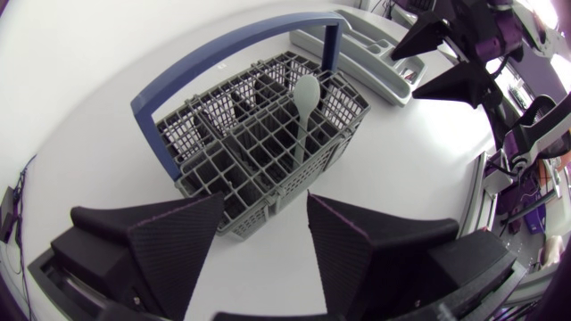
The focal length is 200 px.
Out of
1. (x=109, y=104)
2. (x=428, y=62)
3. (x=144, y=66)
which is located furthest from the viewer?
(x=428, y=62)

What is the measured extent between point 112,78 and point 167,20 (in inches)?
9.78

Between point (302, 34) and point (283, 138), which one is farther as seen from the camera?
point (302, 34)

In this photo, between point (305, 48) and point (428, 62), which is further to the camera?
point (428, 62)

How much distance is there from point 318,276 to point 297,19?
0.29m

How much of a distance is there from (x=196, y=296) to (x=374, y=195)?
302 millimetres

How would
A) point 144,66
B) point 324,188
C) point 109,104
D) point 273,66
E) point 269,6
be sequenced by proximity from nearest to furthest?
1. point 273,66
2. point 324,188
3. point 109,104
4. point 144,66
5. point 269,6

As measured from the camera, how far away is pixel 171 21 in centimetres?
49.0

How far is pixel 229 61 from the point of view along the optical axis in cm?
45.2

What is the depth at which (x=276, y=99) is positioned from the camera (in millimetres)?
220

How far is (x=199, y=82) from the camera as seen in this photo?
41.1cm

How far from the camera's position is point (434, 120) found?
37.6 centimetres

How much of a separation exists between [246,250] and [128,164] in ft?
0.86

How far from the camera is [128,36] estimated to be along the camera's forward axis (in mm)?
409

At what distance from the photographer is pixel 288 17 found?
5.29 inches

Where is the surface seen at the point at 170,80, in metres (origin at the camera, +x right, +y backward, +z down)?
(-0.063, -0.103, -0.038)

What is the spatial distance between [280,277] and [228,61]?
45.9 centimetres

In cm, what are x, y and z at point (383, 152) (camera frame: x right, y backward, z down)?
(19.0, -32.8, 1.2)

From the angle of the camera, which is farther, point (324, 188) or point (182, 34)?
point (182, 34)

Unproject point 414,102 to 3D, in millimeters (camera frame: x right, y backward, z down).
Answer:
(334, -403, -103)

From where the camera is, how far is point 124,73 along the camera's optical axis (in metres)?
0.45

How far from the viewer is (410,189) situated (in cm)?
28.9

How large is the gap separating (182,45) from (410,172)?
0.67 m
